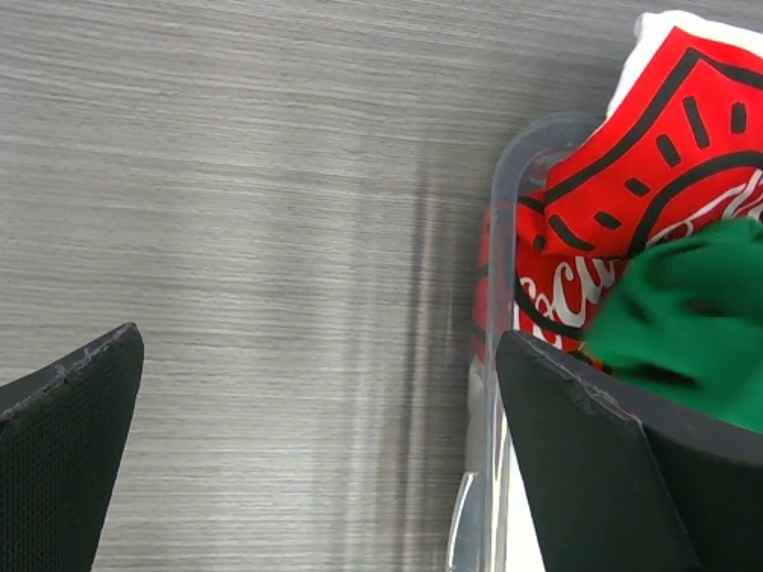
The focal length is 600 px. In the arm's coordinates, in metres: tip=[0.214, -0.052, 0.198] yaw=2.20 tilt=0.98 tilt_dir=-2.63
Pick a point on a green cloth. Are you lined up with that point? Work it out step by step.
Green cloth: pixel (709, 322)
Where the gripper would land if it went straight down: (271, 330)
Error right in the image ≈ 0.178 m
Error up in the image ≈ 0.003 m
Image right, in the arm's axes = (cos(yaw), sin(yaw)) = (cos(2.20), sin(2.20)) = (-0.589, 0.808)
Image up, in the arm's axes = (-sin(yaw), cos(yaw)) = (-0.808, -0.589)
Move = error right · image right + error up · image up = 0.178 · (-0.589, 0.808) + 0.003 · (-0.808, -0.589) = (-0.107, 0.142) m
Goal = tip + move = (0.214, -0.052) + (-0.107, 0.142) = (0.107, 0.090) m
Length of the move = √((-0.107)² + 0.142²) = 0.178 m
Lined up (within 0.02 m)? 0.178 ≥ 0.02, so no
